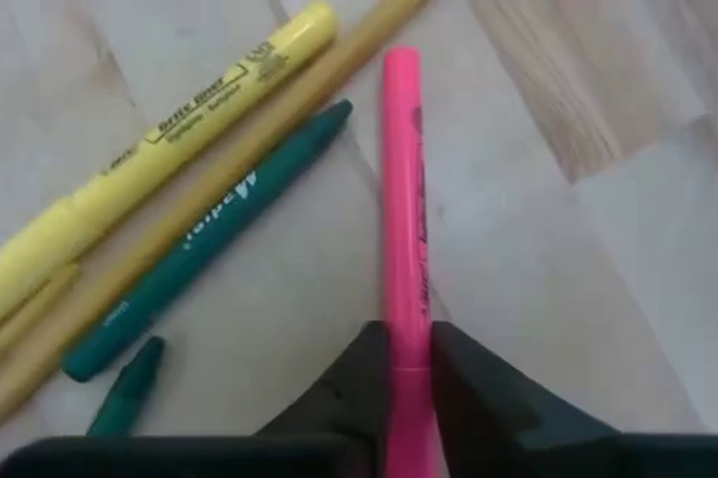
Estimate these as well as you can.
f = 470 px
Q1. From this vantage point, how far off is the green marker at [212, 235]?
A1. 10.0 centimetres

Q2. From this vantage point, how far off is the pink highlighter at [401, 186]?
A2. 10.3 centimetres

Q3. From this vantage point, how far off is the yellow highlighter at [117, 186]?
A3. 9.8 centimetres

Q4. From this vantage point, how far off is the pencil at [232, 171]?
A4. 10.3 centimetres

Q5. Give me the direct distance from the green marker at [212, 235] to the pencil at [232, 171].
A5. 1.5 centimetres

